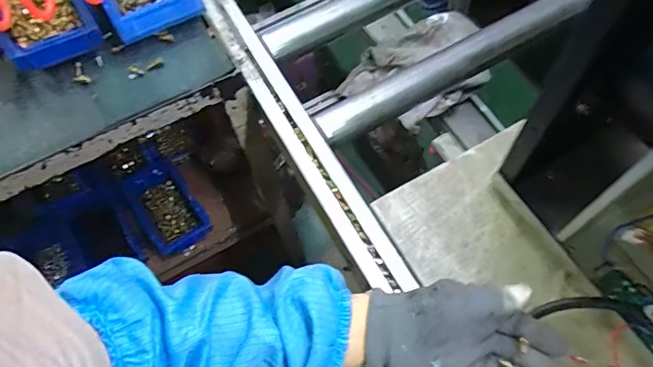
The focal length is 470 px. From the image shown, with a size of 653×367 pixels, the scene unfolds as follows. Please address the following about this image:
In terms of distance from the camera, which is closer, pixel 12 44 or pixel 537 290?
pixel 537 290

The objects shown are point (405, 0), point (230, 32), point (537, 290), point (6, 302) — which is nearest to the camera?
point (6, 302)

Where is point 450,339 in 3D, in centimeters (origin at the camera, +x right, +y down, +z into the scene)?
(9.3, 11.8, 35.4)

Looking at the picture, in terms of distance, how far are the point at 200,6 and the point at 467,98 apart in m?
0.478

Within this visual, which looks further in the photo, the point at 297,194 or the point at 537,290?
the point at 297,194

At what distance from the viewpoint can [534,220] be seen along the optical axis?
47.0 centimetres

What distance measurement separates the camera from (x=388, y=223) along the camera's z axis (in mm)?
485

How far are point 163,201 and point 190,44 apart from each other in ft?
1.358

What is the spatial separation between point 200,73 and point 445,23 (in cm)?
46.6

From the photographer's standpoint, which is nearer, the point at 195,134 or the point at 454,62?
the point at 454,62

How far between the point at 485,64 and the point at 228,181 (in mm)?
585

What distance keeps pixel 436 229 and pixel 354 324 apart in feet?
0.521

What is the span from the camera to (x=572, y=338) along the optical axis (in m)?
0.425

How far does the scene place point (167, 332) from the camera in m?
0.324

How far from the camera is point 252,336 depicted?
33.7cm

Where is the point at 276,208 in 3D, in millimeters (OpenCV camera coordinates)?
(-94, 47, 893)

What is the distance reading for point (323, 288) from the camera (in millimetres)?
349

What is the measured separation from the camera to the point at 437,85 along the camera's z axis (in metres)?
0.599

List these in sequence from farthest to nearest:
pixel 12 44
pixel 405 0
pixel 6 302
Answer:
pixel 405 0 > pixel 12 44 > pixel 6 302

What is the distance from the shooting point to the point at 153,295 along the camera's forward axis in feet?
1.101

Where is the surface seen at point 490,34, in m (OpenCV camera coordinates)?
(0.208, -0.189, 0.598)

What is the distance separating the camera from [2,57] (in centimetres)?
57.5

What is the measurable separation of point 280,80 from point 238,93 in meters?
0.057
